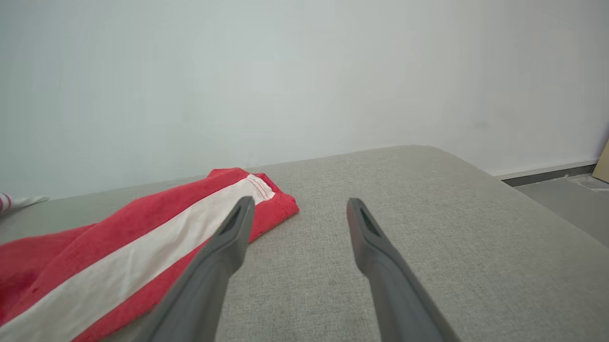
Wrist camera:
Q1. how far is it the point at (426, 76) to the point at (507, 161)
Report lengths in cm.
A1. My estimate is 48.9 centimeters.

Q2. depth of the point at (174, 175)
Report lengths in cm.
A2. It's about 72.0 centimeters away.

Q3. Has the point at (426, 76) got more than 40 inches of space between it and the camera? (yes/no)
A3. No.

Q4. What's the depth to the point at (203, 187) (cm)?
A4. Roughly 26.8 centimeters.

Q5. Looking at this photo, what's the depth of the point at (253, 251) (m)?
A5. The camera is 0.241 meters from the point at (253, 251).

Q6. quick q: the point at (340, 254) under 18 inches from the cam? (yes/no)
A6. Yes.

